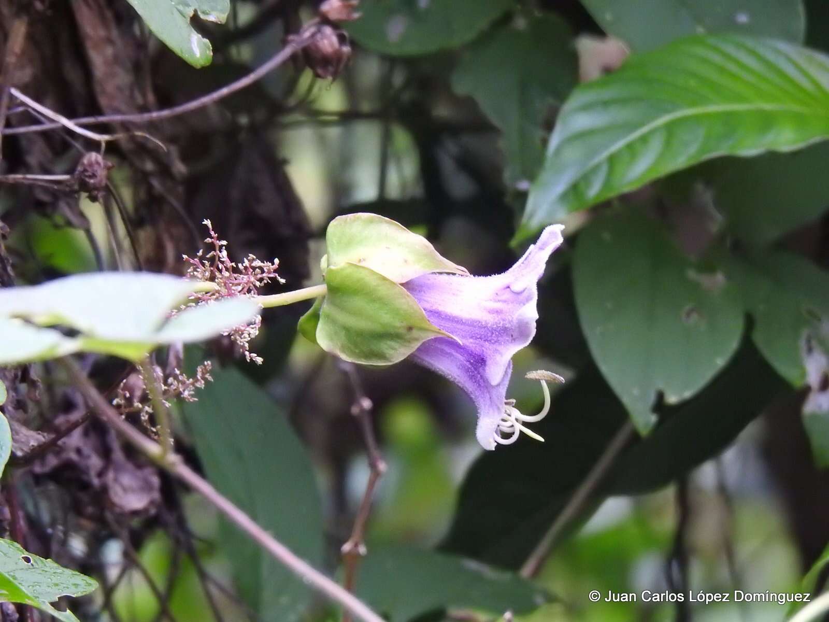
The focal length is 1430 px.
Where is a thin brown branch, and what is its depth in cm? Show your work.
Location: (579, 500)
Endpoints: (524, 576), (632, 424)
Size in the image = √((632 − 524)² + (576 − 424)²) = 186 px
True size ≈ 5.2 cm
Depth = focal length × true size / size in the image = 1430 × 5.2 / 186 = 40.0 cm
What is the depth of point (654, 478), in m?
0.394
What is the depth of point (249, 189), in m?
0.374
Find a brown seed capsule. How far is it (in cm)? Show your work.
Location: (327, 52)
Endpoints: (321, 77), (333, 28)
Size in the image = √((333 − 321)² + (77 − 28)²) = 50 px
True size ≈ 1.1 cm
Depth = focal length × true size / size in the image = 1430 × 1.1 / 50 = 31.5 cm
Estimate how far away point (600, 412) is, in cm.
41.1
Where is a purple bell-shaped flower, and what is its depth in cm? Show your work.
Location: (486, 334)
Endpoints: (477, 440), (544, 230)
Size in the image = √((544 − 477)² + (440 − 230)²) = 220 px
True size ≈ 3.8 cm
Depth = focal length × true size / size in the image = 1430 × 3.8 / 220 = 24.7 cm
